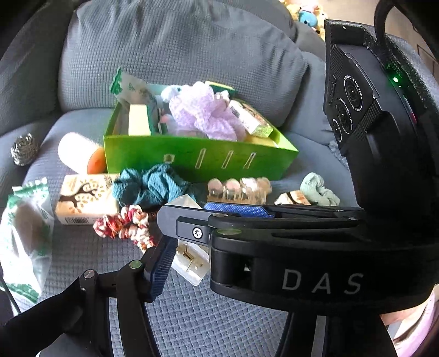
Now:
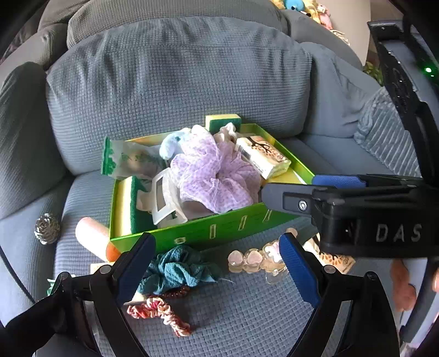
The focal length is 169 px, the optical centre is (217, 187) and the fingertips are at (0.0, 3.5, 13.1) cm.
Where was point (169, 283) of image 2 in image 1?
[150, 195]
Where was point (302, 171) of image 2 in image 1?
[281, 141]
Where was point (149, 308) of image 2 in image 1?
[122, 220]
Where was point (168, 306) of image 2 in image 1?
[146, 214]
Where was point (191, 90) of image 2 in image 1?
[200, 56]
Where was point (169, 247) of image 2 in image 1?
[156, 162]
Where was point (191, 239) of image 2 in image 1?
[179, 161]
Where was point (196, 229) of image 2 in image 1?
[187, 149]
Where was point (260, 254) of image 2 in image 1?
[238, 184]
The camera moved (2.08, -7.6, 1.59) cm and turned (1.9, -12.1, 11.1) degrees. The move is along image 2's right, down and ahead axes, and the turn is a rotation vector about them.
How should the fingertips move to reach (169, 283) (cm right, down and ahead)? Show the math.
In image 1: (150, 195)
Lens distortion: too large to triangulate
Depth ≈ 14.7 cm
Right of the camera ≈ -4.9 cm
Down from the camera ≈ 9.8 cm
From the fingertips = (right, down, depth) - fingertips = (-4.9, 9.8, 14.7) - (0.0, 3.5, 13.1) = (-4.9, 6.3, 1.6) cm
Would closing now pinch that exact spot? no
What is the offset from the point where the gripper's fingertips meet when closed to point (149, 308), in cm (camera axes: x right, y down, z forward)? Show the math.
In image 1: (122, 220)
Lens distortion: too large to triangulate
Depth ≈ 12.7 cm
Right of the camera ≈ -6.9 cm
Down from the camera ≈ 12.1 cm
From the fingertips = (right, down, depth) - fingertips = (-6.9, 12.1, 12.7) - (0.0, 3.5, 13.1) = (-6.9, 8.6, -0.4) cm
Would closing now pinch that exact spot? no
